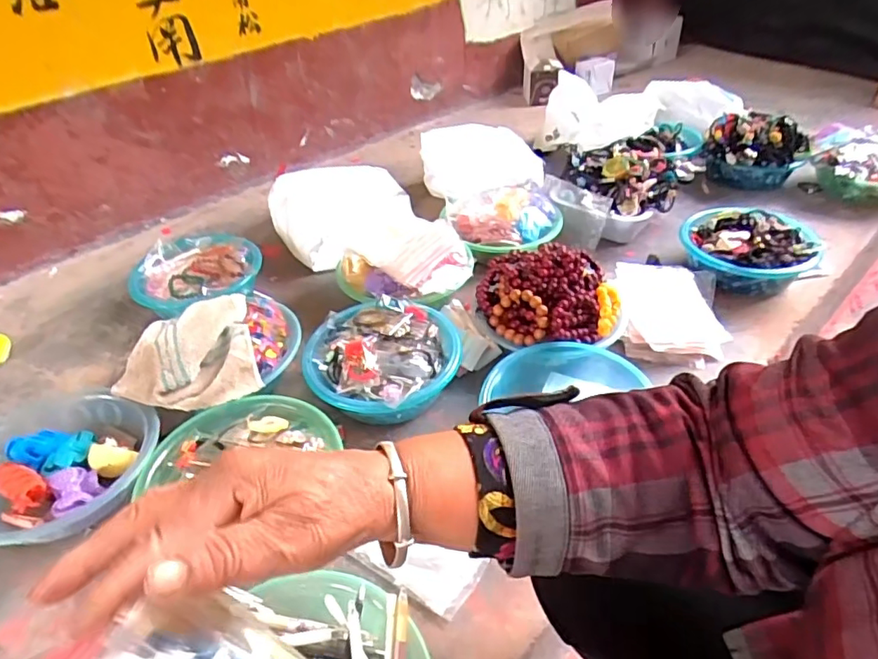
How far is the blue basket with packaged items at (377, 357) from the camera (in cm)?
81.0
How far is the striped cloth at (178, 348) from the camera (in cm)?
79.0
